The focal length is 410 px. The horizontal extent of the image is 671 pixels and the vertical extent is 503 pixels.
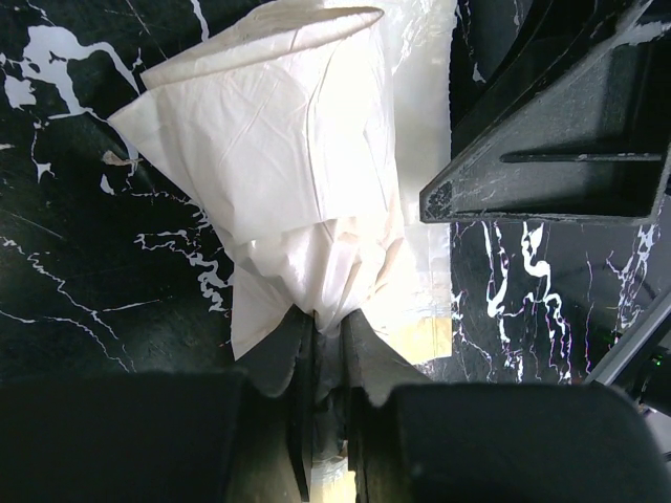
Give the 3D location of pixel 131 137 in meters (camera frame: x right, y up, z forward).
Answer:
(-0.057, 0.033, 0.113)

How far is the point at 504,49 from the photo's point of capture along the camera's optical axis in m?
0.198

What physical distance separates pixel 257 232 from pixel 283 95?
0.035 metres

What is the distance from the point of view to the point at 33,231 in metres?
0.117

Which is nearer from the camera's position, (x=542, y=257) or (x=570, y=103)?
(x=570, y=103)

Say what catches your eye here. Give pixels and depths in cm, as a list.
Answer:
- creased whitish sheet (283,147): 10.2 cm

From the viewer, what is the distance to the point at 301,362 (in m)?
0.089

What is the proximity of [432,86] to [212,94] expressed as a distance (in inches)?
4.34

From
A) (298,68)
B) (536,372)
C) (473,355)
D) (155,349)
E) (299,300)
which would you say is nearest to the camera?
(298,68)

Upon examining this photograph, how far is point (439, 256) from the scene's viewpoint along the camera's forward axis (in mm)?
212

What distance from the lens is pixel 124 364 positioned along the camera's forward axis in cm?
14.3

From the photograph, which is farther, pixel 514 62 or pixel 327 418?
pixel 514 62

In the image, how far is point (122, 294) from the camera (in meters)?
0.136

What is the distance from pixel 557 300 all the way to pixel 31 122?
324 mm

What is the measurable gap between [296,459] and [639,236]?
38.8 centimetres

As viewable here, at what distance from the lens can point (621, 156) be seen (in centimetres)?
13.6

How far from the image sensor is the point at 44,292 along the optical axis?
123 millimetres

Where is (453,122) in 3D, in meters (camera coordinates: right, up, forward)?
(0.055, 0.063, 0.193)
